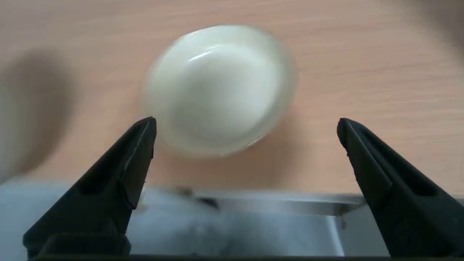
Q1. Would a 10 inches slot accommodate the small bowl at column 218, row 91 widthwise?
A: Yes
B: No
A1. A

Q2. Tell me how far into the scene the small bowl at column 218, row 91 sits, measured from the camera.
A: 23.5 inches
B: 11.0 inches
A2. B

